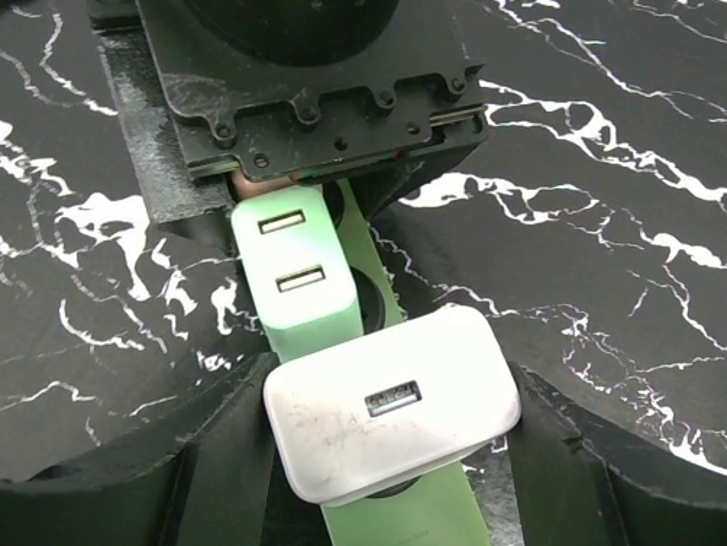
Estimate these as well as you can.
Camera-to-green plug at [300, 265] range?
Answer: 14.8 cm
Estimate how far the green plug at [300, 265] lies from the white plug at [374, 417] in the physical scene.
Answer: 4.7 cm
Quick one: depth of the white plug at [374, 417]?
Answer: 12.1 cm
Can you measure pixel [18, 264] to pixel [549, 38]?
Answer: 26.4 cm
